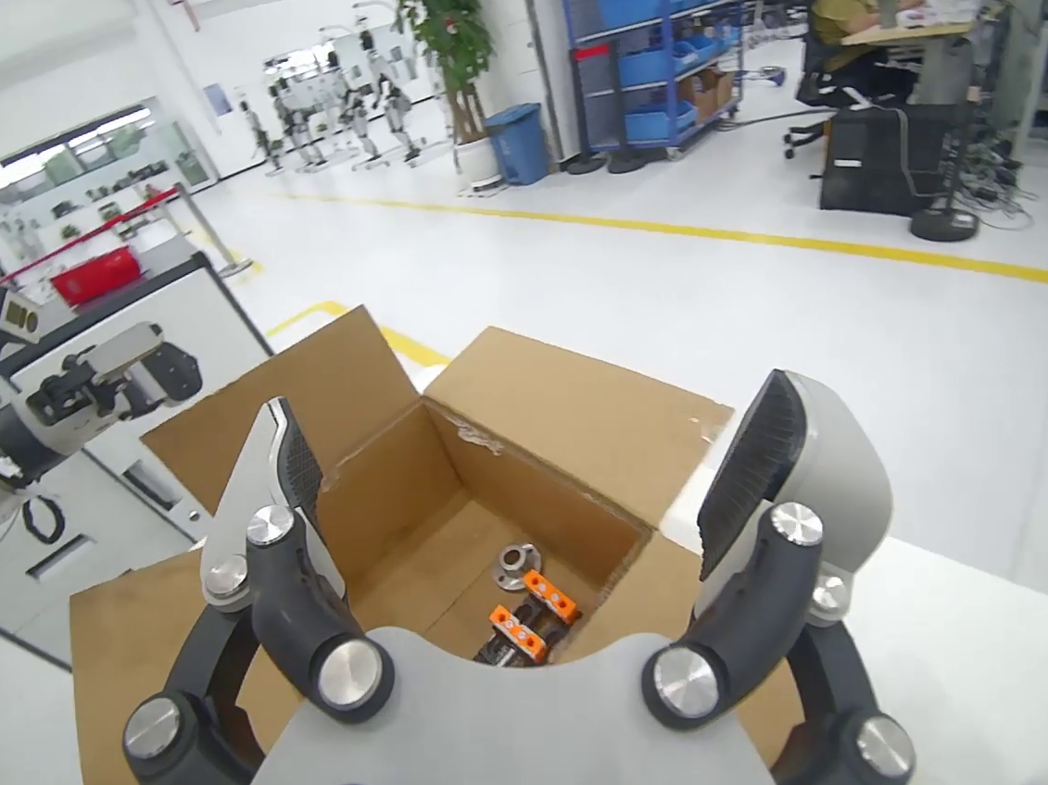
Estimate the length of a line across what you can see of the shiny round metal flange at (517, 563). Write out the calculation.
True span ≈ 5.2 cm
Opposite edges: (499, 584), (534, 545)
Apparent span = √((534 - 499)² + (584 - 545)²) = 52 px
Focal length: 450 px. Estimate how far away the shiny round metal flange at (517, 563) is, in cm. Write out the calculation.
Distance from the camera = focal length · true span / apparent span = 450 · 5.2 / 52 = 45.0 cm
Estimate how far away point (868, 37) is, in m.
1.949
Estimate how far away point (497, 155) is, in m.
3.648
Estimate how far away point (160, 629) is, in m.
0.315
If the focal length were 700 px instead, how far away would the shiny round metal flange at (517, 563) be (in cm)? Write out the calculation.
Distance from the camera = focal length · true span / apparent span = 700 · 5.2 / 52 = 70.0 cm
